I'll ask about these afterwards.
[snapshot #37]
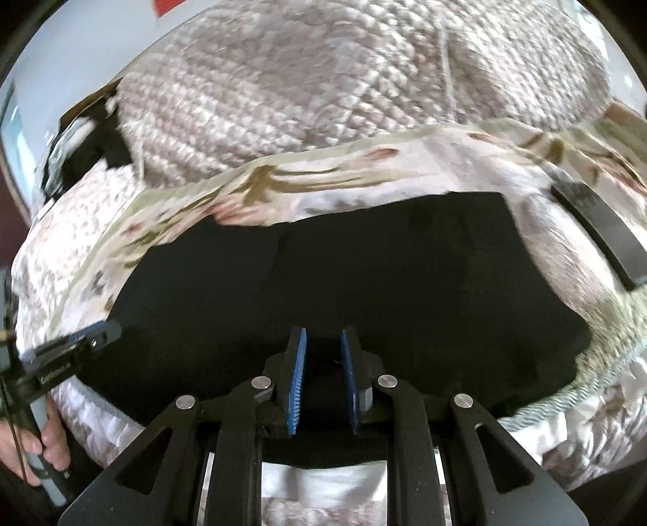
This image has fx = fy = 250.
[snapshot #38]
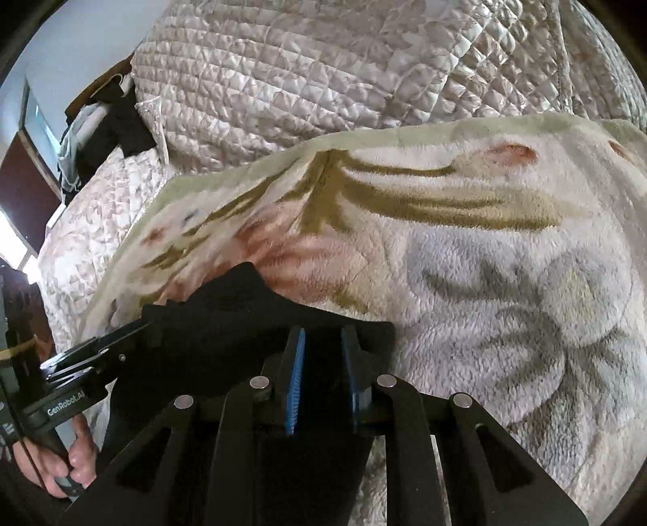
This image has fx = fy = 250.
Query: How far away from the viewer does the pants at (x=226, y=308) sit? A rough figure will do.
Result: It's 6 inches away.
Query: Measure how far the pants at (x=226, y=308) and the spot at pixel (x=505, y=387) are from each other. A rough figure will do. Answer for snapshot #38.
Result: It comes to 7 inches.
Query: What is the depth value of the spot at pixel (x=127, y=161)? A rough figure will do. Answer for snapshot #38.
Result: Roughly 15 inches from the viewpoint.
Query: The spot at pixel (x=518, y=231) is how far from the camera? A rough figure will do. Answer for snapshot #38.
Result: Around 5 inches.
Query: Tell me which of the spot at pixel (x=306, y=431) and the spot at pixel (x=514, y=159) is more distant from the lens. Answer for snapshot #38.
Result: The spot at pixel (x=514, y=159) is further.
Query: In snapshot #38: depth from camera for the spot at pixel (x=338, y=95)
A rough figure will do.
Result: Somewhere near 12 inches.
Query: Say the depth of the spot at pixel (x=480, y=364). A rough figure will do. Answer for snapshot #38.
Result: Around 4 inches.
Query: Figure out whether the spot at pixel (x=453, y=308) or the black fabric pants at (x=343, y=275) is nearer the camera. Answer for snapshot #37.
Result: Should be the spot at pixel (x=453, y=308).
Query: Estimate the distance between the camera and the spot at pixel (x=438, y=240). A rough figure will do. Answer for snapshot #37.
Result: Looks like 6 inches.
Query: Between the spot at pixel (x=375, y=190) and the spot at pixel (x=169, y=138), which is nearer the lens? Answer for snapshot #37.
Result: Closer: the spot at pixel (x=375, y=190)
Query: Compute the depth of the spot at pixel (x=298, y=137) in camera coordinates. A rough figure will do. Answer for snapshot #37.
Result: Approximately 18 inches.
